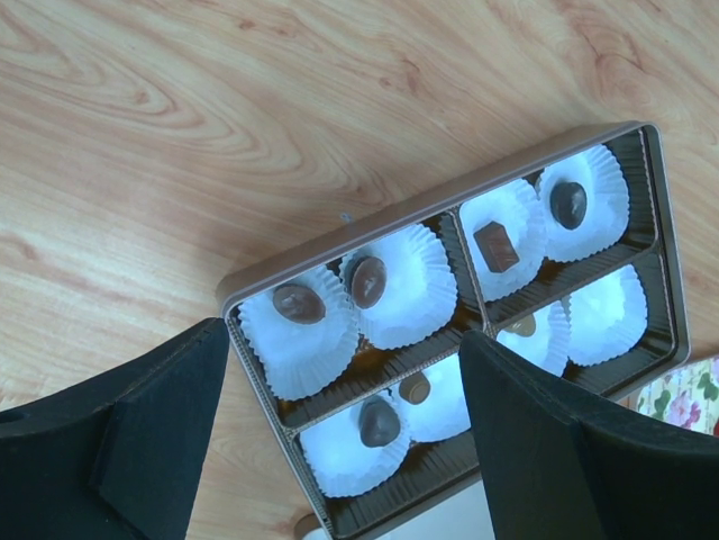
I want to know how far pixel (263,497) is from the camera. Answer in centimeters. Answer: approx. 36.3 centimeters
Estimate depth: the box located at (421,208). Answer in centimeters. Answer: approx. 30.5 centimeters
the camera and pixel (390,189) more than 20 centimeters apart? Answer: yes
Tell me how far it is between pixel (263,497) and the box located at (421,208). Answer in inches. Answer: approx. 9.7 inches
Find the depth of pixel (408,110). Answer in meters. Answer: approx. 0.339 meters
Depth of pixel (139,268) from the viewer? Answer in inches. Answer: approx. 12.0 inches
